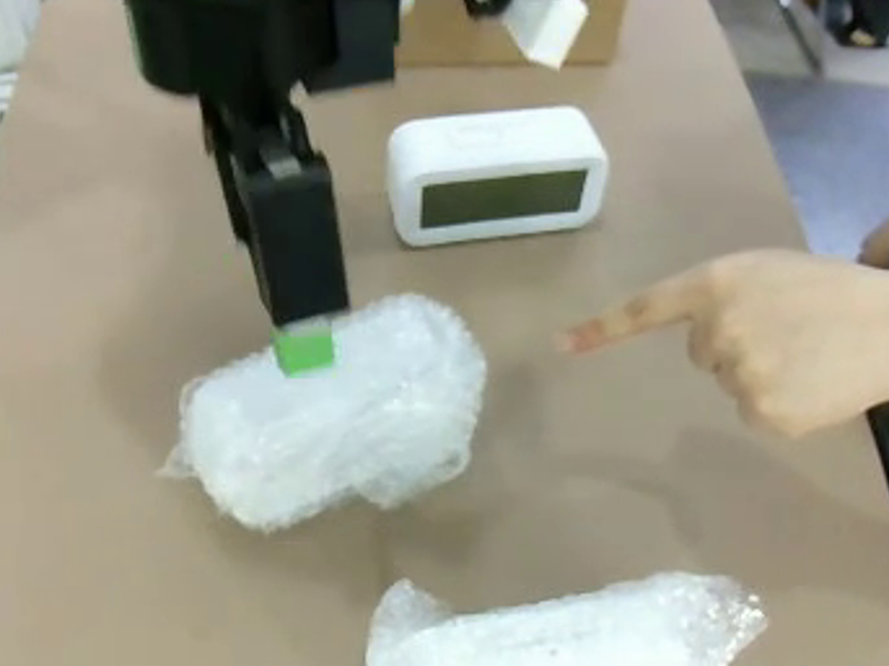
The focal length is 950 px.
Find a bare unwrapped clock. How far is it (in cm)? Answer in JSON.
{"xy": [501, 174], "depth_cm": 56.8}
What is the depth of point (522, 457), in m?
0.544
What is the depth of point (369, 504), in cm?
52.4
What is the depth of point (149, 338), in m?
0.568
